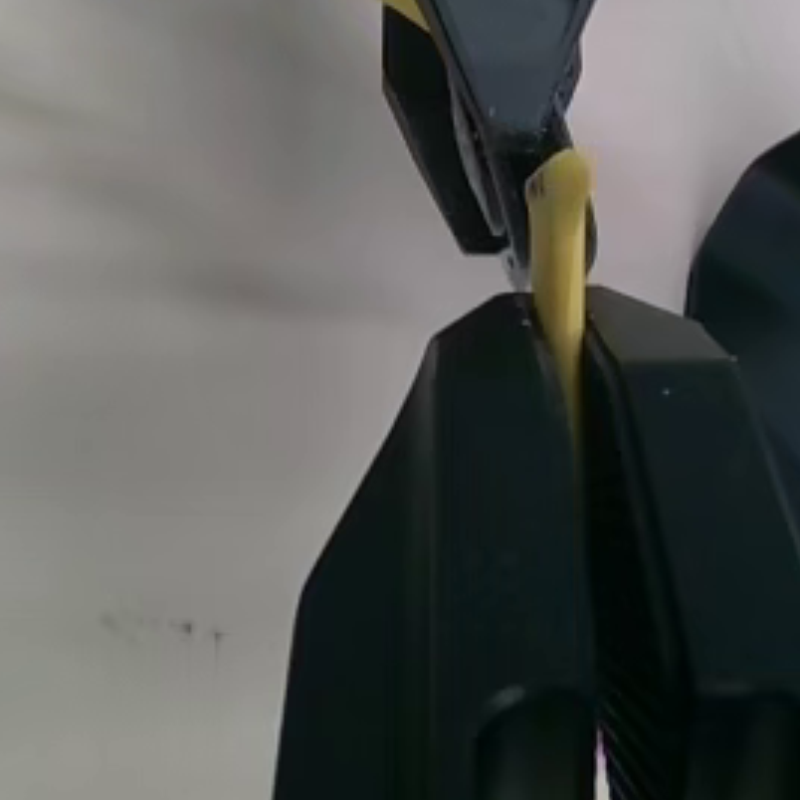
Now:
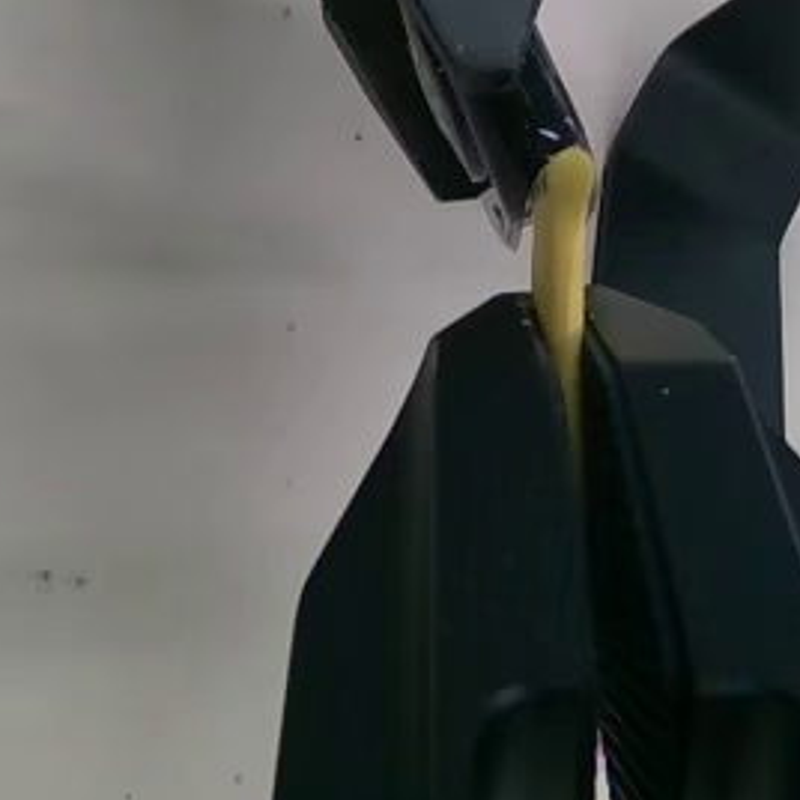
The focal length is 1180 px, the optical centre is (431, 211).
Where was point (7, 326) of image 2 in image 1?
[157, 396]
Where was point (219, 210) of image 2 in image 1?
[342, 298]
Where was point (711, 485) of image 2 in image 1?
on the gripper
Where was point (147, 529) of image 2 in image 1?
[274, 591]
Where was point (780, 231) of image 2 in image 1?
out of view
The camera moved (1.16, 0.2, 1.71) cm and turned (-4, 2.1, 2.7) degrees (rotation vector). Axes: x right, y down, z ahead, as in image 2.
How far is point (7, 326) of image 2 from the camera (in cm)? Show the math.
Same point in image 1: (157, 396)
Lens distortion: small
Without the rotation = (157, 396) rotated by (4, -2.1, -2.7) degrees = (121, 327)
Shift in x = 121 - 7 = 114 px
Pixels from centre = 121 - 431 = -310 px
Depth = (focal length × move right - pixels from centre × move ahead) / shift = (1180 × 1.16 - (-310) × 1.71) / 114 = (1368.8 - (-530.1)) / 114 = 1898.9 / 114 = 16.7 cm
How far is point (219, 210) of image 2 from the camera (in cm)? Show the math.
Same point in image 1: (342, 298)
Lens distortion: small
Without the rotation = (342, 298) rotated by (4, -2.1, -2.7) degrees = (301, 221)
Shift in x = 301 - 219 = 82 px
Pixels from centre = 301 - 431 = -130 px
Depth = (focal length × move right - pixels from centre × move ahead) / shift = (1180 × 1.16 - (-130) × 1.71) / 82 = (1368.8 - (-222.3)) / 82 = 1591.1 / 82 = 19.4 cm
